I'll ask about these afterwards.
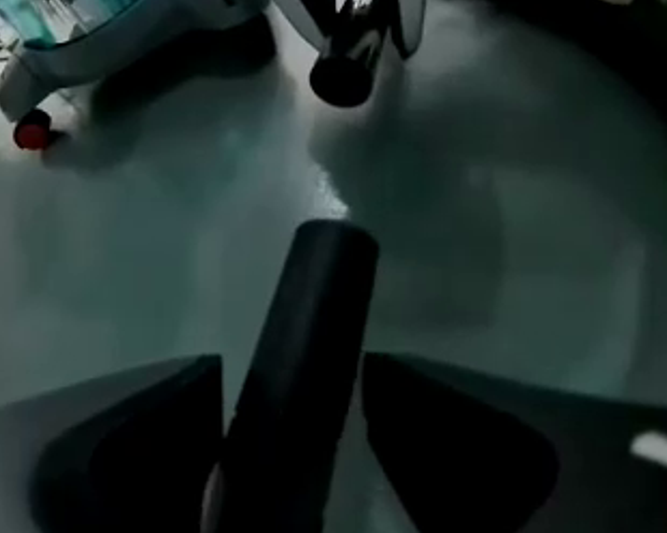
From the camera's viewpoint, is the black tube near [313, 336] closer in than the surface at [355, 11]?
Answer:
yes
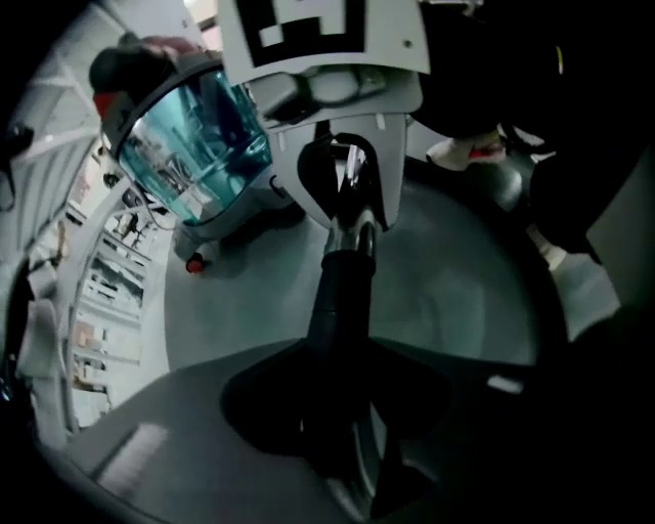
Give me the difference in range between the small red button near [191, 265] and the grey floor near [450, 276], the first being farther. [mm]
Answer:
It's 122 mm deeper.
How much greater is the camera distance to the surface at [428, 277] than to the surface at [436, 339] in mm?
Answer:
That's about 37 mm.
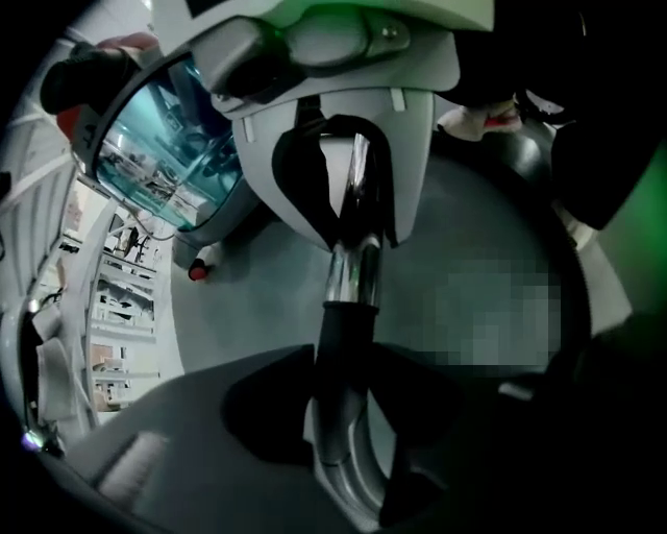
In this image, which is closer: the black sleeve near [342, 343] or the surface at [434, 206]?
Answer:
The black sleeve near [342, 343] is nearer.
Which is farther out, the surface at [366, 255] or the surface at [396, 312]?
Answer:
I'd go with the surface at [396, 312].
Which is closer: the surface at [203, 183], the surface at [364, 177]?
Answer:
It looks like the surface at [364, 177] is nearer.
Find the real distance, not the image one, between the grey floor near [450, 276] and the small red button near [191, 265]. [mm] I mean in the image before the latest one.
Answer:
I get 530 mm.
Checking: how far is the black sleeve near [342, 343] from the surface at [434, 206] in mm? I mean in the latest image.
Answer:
It's about 226 mm.
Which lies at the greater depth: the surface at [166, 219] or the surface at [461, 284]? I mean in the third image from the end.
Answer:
The more distant is the surface at [166, 219].
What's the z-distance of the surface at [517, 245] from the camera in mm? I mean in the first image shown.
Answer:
179 mm.
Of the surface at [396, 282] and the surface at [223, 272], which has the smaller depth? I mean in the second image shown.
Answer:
The nearer one is the surface at [396, 282].
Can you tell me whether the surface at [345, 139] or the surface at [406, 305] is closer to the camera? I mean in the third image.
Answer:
The closer one is the surface at [406, 305].
